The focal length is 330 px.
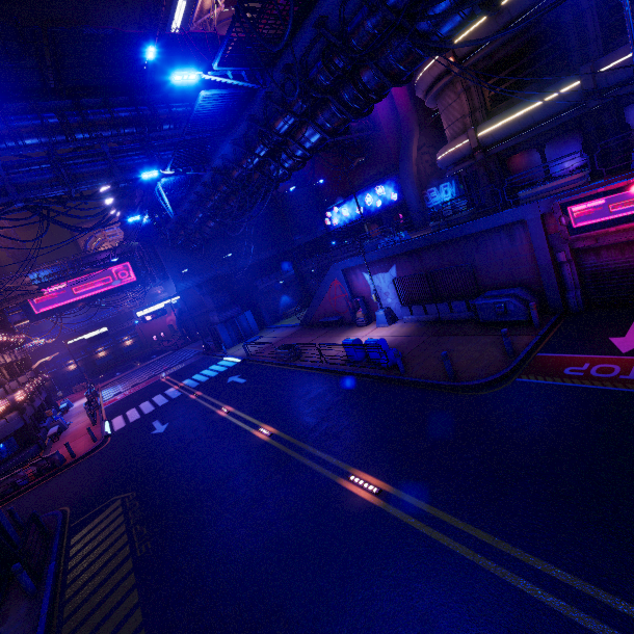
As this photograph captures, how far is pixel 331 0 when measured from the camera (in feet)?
29.2

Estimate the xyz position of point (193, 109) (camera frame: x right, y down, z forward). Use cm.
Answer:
(-449, -754, 1200)

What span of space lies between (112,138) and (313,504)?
21.8m

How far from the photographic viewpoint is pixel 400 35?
9.59 meters

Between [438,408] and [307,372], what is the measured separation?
367 inches

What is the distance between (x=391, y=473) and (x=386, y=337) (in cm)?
1073

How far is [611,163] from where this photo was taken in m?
15.4

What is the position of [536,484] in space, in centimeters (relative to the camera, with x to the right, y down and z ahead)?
(472, 361, 724)

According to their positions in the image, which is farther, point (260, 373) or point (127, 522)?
point (260, 373)

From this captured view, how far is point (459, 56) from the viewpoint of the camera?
17556 mm

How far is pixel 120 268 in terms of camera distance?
151 feet

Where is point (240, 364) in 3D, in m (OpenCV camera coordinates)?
(-6.26, 3.84, 27.04)

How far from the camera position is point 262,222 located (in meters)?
37.6

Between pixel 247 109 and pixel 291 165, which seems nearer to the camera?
pixel 247 109

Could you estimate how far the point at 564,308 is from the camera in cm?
1400

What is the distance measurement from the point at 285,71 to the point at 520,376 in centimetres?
1286

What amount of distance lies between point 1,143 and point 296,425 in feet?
67.0

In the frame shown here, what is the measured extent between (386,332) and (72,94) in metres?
21.9

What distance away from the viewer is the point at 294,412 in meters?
15.0

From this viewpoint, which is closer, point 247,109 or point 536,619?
point 536,619

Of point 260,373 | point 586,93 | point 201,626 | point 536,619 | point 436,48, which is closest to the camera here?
point 536,619

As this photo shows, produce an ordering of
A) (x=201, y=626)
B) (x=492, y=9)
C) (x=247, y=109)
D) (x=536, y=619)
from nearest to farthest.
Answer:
1. (x=536, y=619)
2. (x=201, y=626)
3. (x=492, y=9)
4. (x=247, y=109)

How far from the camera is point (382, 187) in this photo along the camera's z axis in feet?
109
